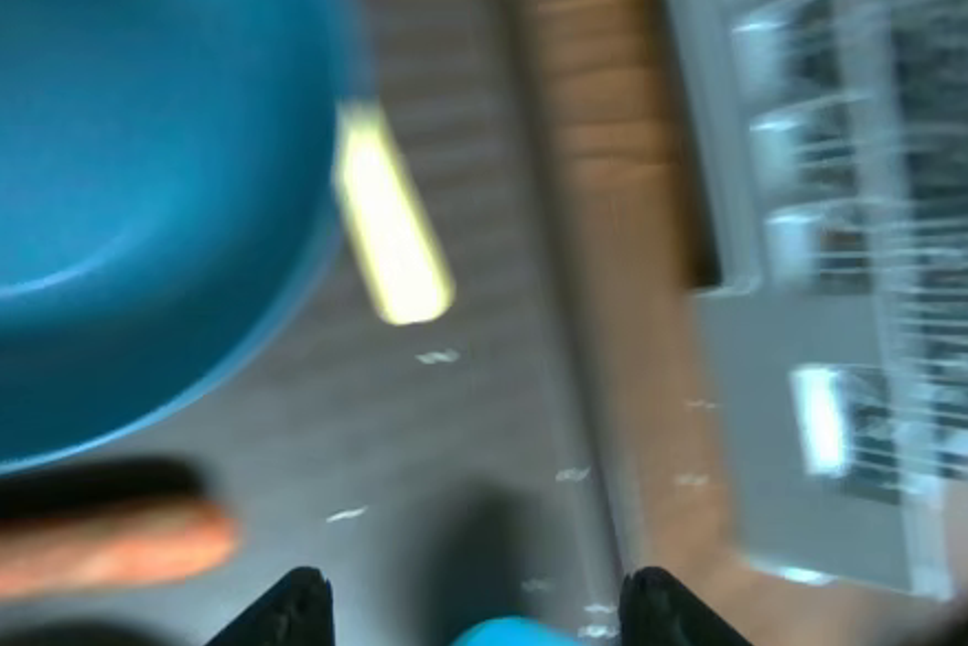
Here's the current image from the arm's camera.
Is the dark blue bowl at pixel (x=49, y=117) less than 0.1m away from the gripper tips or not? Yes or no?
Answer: No.
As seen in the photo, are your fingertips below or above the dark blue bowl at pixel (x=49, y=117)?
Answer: Below.
